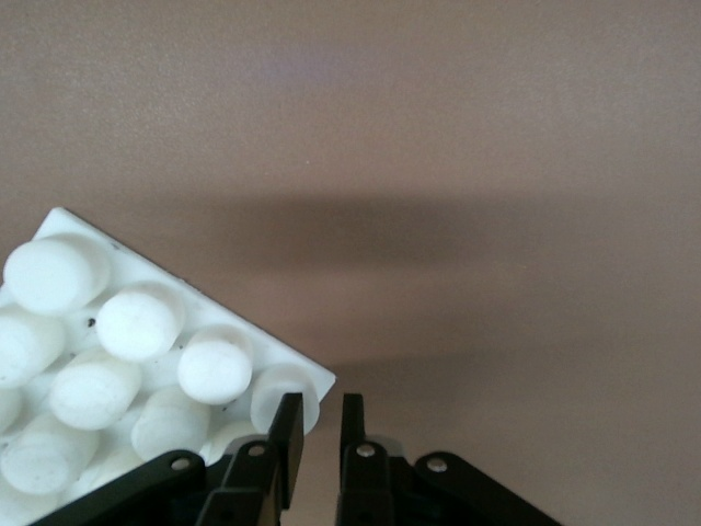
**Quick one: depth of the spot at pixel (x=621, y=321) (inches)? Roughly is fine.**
approx. 8 in

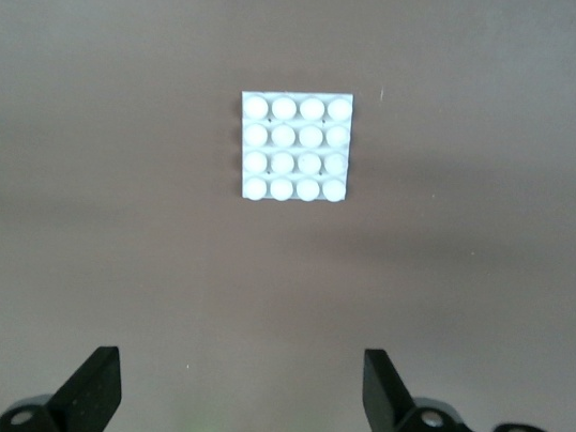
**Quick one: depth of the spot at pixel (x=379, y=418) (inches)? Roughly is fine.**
approx. 5 in

